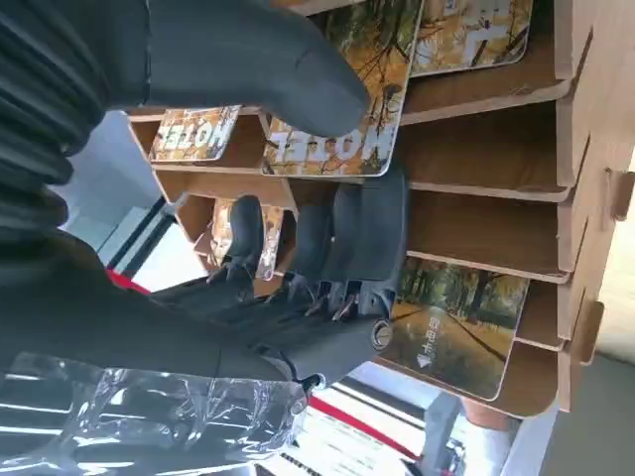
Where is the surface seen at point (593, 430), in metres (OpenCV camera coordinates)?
(0.218, 0.153, 0.317)

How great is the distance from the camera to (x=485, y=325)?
14.3 centimetres

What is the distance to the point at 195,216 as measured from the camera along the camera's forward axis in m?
0.246

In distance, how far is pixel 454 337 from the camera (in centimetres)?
14.9

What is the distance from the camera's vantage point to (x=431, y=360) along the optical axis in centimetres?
15.2

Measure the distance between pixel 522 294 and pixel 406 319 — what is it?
44 mm

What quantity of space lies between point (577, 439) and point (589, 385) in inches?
2.08

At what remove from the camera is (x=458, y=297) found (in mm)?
152

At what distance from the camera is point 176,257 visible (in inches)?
128.12

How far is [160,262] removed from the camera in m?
3.279

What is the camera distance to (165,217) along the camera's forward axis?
3.276 m

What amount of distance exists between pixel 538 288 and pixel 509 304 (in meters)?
0.013

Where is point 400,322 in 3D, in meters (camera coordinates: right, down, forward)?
(0.032, 0.033, 0.163)

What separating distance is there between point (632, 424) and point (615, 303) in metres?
0.101
